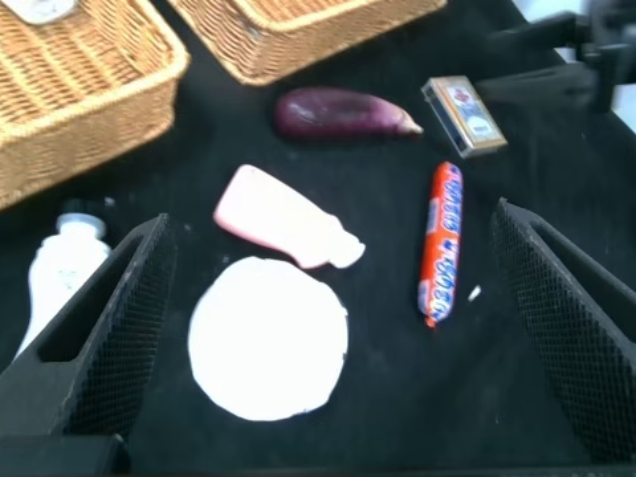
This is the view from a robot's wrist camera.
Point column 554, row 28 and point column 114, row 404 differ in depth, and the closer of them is point column 114, row 404.
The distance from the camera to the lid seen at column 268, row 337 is 27 cm.
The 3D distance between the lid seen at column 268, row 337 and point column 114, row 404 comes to 19 cm.
